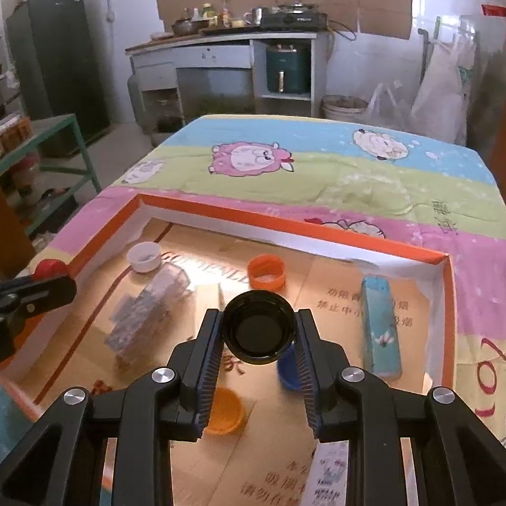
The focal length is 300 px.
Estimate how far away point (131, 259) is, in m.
0.245
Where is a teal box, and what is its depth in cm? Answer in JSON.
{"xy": [380, 324], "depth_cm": 18.3}
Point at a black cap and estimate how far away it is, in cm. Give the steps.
Position in the image: (259, 334)
Endpoints: (257, 290), (260, 365)
Size in pixels = √((260 − 257)² + (365 − 290)²) = 75 px
Actual size ≈ 3.1 cm
Distance from the camera = focal length × actual size / size in pixels = 300 × 3.1 / 75 = 12.4 cm
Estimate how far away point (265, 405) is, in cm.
16.3
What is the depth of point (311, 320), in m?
0.110
